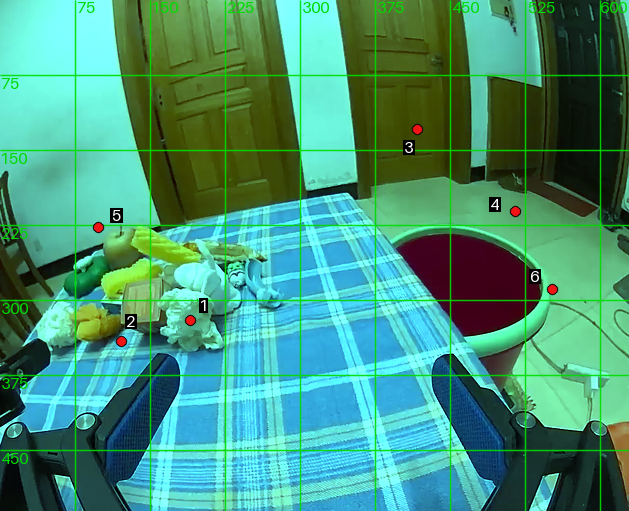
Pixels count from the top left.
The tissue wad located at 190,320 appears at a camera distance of twenty-four centimetres.
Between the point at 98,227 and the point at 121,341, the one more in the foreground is the point at 121,341.
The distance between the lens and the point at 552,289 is ninety-nine centimetres.
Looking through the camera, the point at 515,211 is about one hundred sixty-six centimetres away.
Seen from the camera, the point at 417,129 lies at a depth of two hundred eight centimetres.
